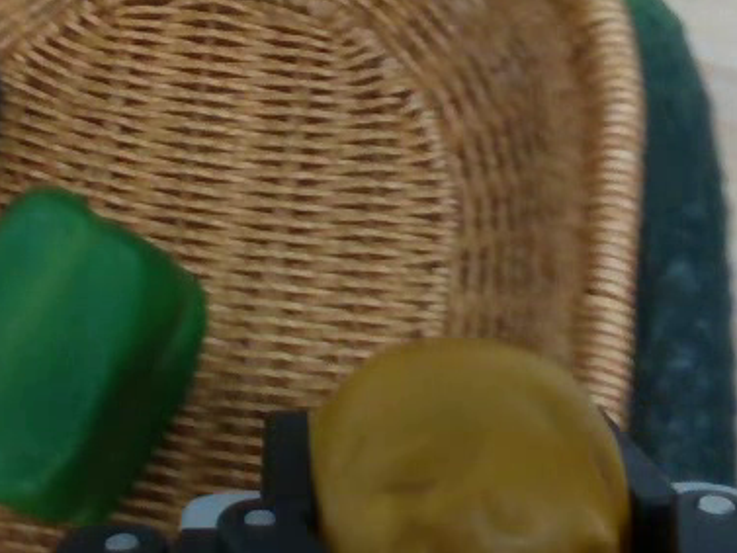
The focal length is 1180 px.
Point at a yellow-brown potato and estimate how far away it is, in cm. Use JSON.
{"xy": [472, 483], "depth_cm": 14.7}
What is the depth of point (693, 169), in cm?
31.9
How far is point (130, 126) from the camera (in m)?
0.339
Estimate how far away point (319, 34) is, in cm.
33.6
